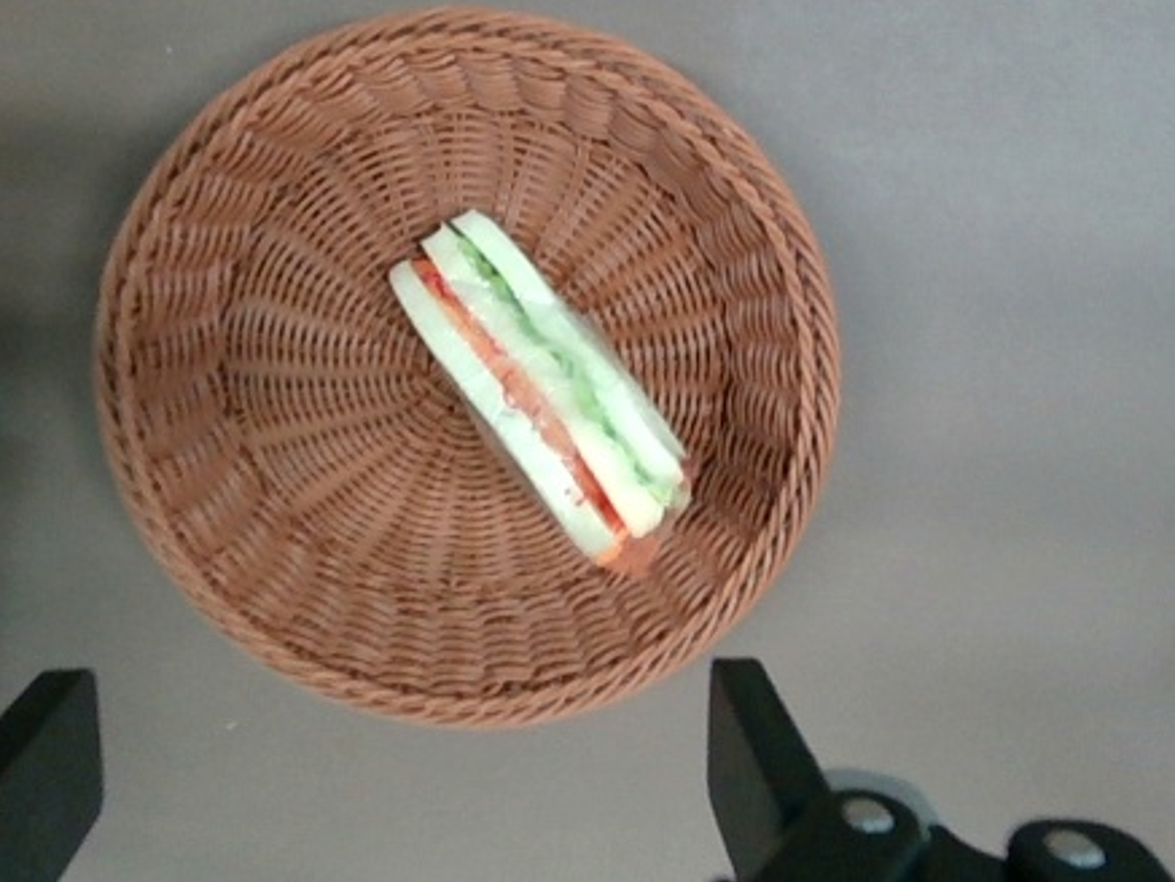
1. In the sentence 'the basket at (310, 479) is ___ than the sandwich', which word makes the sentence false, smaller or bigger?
Smaller.
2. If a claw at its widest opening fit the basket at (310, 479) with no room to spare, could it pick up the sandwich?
Yes.
